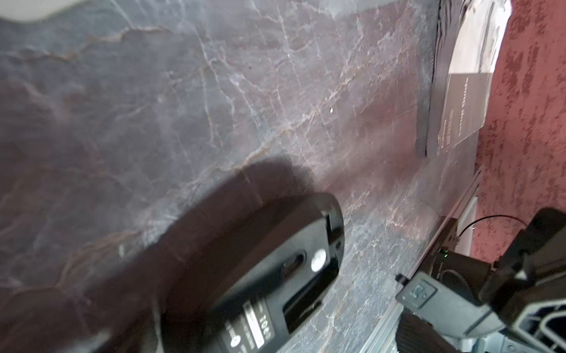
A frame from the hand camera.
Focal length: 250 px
further back: the spot at pixel column 14, row 67 or the spot at pixel column 176, row 311 = The spot at pixel column 176, row 311.
nearer the camera, the spot at pixel column 341, row 50 or the upturned mouse at column 250, row 301 = The upturned mouse at column 250, row 301.
the spot at pixel column 420, row 159 depth from viewpoint = 29.1 cm.
camera-to-spot at pixel column 444, row 293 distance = 11.8 cm.
the spot at pixel column 141, row 223 range from camera = 9.0 cm.
